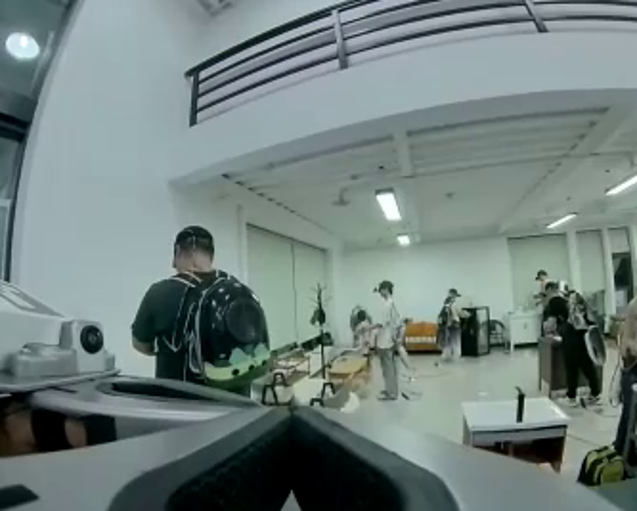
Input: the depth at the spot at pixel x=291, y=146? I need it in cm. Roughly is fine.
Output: ~214cm
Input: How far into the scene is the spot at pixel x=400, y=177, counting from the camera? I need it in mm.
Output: ~3072mm
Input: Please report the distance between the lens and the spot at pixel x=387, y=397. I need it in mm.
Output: ~4105mm
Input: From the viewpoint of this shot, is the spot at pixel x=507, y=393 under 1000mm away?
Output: no
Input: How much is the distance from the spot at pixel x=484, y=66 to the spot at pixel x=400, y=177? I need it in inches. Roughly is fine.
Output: ~62in
